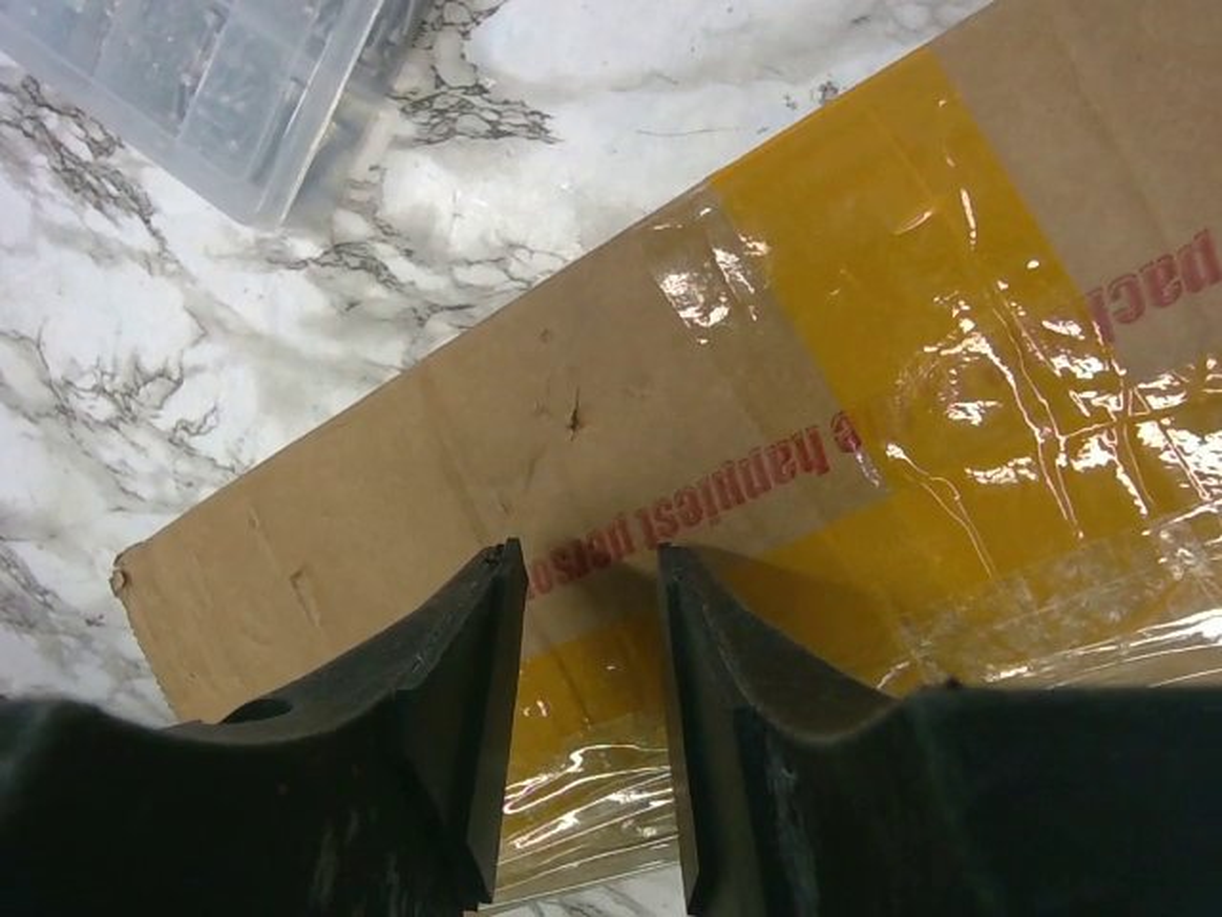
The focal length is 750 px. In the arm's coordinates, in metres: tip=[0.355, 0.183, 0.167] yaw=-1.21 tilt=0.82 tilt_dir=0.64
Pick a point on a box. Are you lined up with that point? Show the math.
Box: at (239, 94)
Where the gripper would land, going straight down: (597, 556)
Gap right in the picture ≈ -0.175 m
Gap up in the picture ≈ 0.151 m
Picture right, in the arm's axes = (cos(yaw), sin(yaw)) = (cos(-1.21), sin(-1.21)) = (0.353, -0.936)
Picture up, in the arm's axes = (-sin(yaw), cos(yaw)) = (0.936, 0.353)
Move = gap right × picture right + gap up × picture up = -0.175 × (0.353, -0.936) + 0.151 × (0.936, 0.353) = (0.080, 0.217) m
Target = tip + move = (0.355, 0.183) + (0.080, 0.217) = (0.435, 0.400) m
Length of the move = √(0.080² + 0.217²) = 0.231 m
Lined up (within 0.02 m)? 0.231 ≥ 0.02, so no
